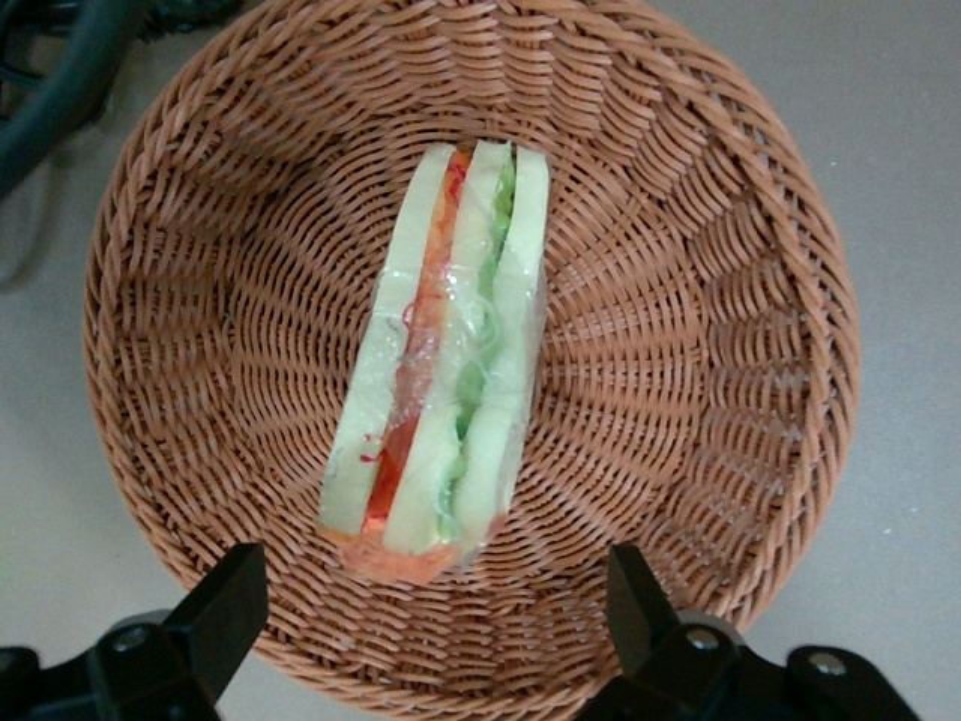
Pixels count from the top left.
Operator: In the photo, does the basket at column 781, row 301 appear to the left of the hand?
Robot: no
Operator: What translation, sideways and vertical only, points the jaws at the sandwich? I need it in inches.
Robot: 0.0 inches right, then 1.9 inches up
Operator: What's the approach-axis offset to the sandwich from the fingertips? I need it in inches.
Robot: 0.5 inches
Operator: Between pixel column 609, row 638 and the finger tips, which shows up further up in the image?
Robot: the finger tips
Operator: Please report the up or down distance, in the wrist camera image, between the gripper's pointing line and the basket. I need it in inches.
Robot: 2.7 inches up
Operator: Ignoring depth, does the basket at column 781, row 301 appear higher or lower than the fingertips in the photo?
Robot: higher
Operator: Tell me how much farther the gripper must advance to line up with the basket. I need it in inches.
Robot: 1.8 inches
